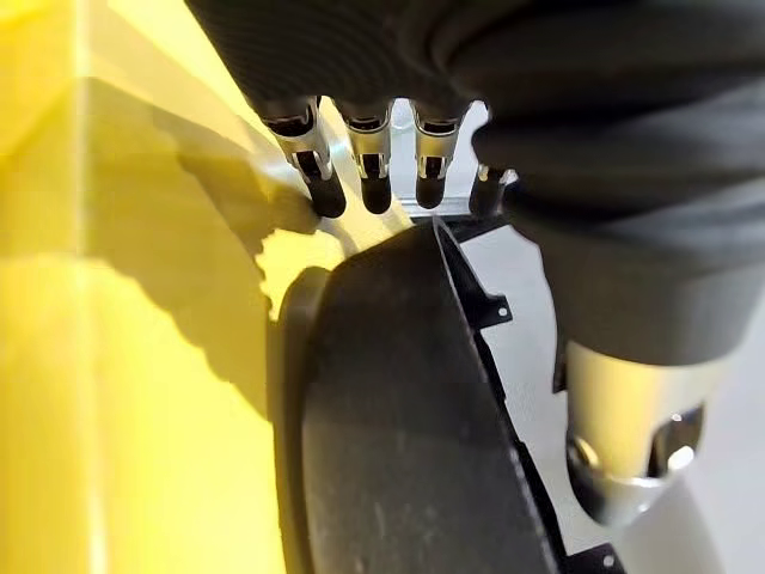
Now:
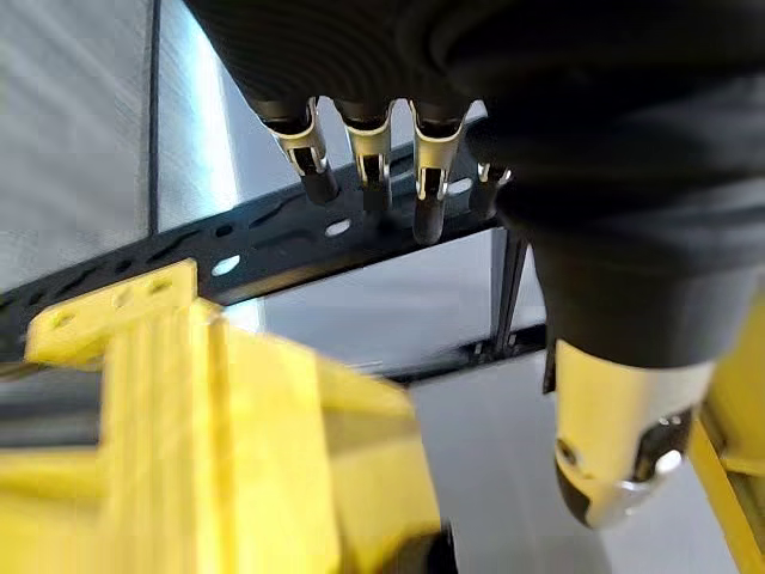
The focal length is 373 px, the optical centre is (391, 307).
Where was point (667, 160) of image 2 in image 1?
on the gripper
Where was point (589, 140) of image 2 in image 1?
on the gripper
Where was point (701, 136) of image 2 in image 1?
on the gripper
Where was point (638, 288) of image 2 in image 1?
on the gripper
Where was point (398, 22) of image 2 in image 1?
on the gripper
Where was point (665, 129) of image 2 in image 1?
on the gripper
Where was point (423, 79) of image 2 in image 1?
on the gripper
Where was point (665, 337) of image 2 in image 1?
on the gripper
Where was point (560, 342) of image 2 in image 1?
on the gripper
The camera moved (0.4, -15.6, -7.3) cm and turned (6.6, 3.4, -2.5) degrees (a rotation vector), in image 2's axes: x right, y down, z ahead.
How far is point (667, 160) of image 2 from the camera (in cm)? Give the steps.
Same point in image 1: it moves with the camera, so can't triangulate
Estimated depth ≈ 4.7 cm
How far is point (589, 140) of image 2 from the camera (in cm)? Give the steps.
Same point in image 1: it moves with the camera, so can't triangulate
Estimated depth ≈ 4.9 cm
